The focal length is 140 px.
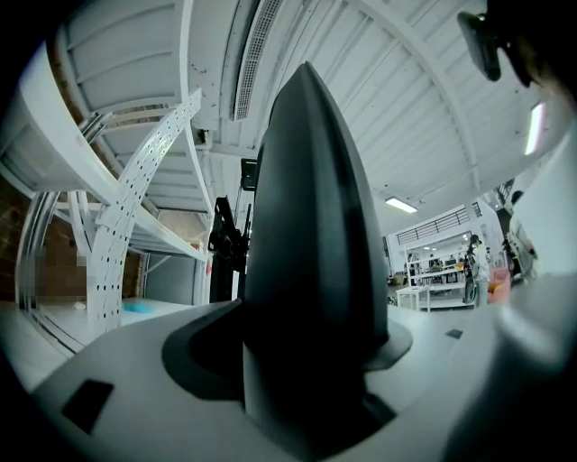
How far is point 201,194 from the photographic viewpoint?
0.858 m

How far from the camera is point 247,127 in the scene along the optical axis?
1.352 meters

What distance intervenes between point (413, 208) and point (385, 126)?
207.5 cm

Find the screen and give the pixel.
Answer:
(306, 226)

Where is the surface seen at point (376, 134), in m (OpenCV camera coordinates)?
(1.125, -1.244, 1.364)

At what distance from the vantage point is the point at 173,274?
3.090 ft

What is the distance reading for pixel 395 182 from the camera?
7.207 ft

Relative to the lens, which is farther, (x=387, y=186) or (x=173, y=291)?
(x=387, y=186)

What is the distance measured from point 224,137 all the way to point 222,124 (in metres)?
0.182

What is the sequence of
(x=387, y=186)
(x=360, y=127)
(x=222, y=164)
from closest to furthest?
(x=360, y=127), (x=222, y=164), (x=387, y=186)

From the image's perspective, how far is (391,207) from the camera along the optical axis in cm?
304.9

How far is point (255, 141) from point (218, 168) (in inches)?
32.53

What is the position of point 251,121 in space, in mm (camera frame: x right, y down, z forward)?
(-439, -1257, 1280)

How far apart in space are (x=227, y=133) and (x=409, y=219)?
5.512 m

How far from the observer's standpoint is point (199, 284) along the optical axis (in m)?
1.016

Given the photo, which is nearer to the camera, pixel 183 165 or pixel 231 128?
pixel 183 165

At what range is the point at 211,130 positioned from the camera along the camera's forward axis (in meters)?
1.107

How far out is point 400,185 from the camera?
224.8 centimetres
